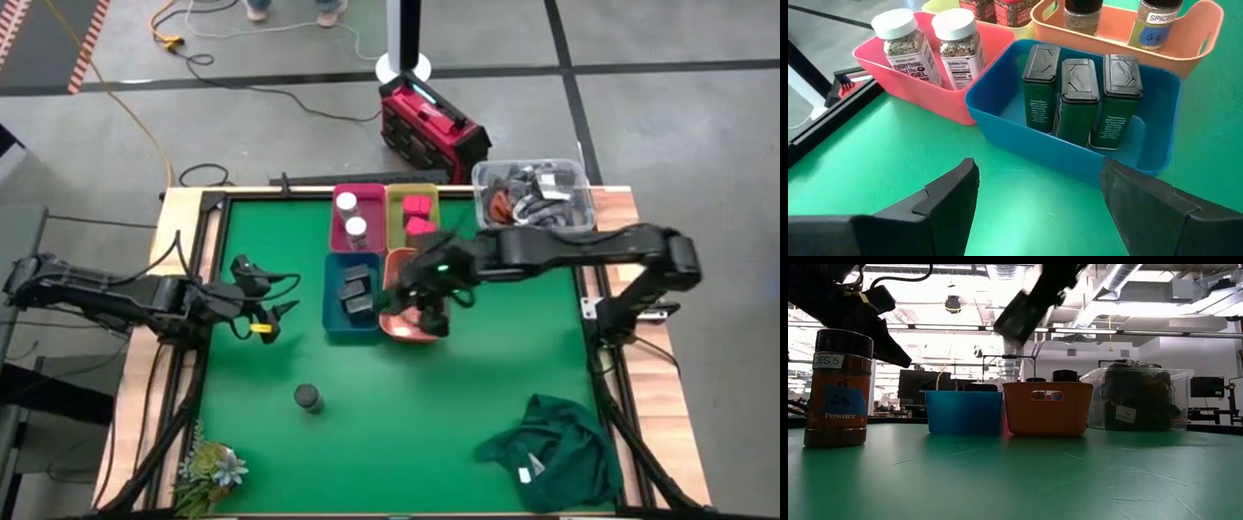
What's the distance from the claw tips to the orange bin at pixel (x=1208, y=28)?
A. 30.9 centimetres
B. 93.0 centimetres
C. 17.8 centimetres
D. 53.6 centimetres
A. 30.9 centimetres
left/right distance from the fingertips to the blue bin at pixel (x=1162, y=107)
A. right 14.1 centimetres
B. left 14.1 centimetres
A. right 14.1 centimetres
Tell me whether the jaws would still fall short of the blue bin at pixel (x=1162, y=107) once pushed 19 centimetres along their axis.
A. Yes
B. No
B. No
